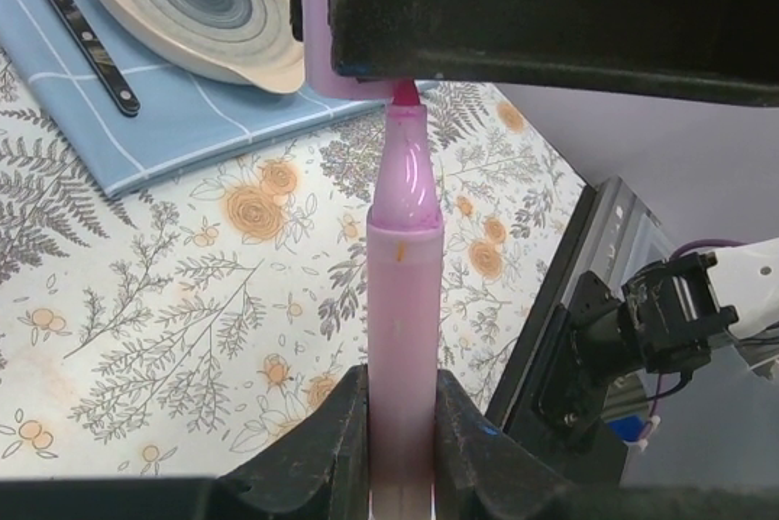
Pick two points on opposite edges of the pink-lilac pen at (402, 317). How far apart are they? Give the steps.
True size: about 1.4 cm
Endpoints: (368, 317), (439, 317)
Size in pixels = 439 - 368 = 71 px
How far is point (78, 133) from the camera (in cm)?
34.5
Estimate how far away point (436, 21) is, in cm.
8.6
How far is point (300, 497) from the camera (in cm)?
6.7
